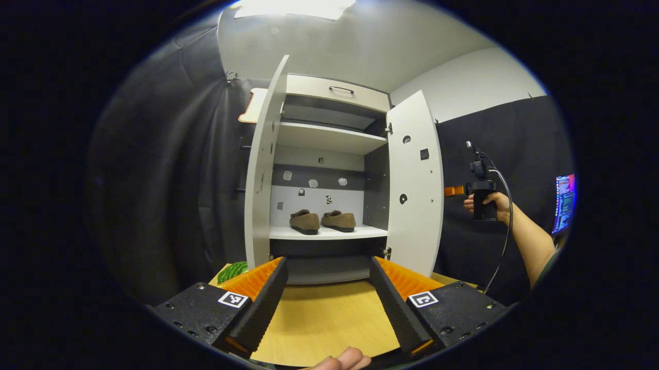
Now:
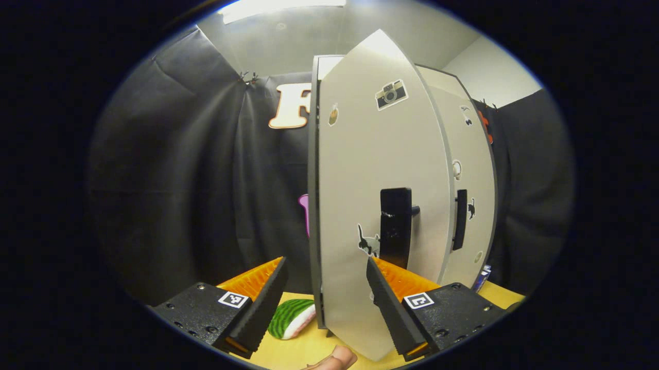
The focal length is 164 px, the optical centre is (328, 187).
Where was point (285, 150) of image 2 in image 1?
[245, 140]
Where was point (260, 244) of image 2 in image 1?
[216, 214]
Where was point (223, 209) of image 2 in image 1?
[192, 180]
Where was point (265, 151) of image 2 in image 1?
[231, 139]
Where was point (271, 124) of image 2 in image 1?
[240, 118]
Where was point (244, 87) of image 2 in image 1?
[226, 84]
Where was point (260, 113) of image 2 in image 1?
[233, 108]
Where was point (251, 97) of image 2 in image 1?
[228, 94]
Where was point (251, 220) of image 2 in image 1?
[211, 192]
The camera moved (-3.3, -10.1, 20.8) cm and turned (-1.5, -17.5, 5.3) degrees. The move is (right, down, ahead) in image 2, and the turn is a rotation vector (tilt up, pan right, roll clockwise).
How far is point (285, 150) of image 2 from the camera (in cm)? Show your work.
In image 1: (245, 140)
Lens distortion: too large to triangulate
Depth: about 66.5 cm
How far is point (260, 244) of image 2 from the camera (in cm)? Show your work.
In image 1: (216, 214)
Lens distortion: too large to triangulate
Depth: about 62.4 cm
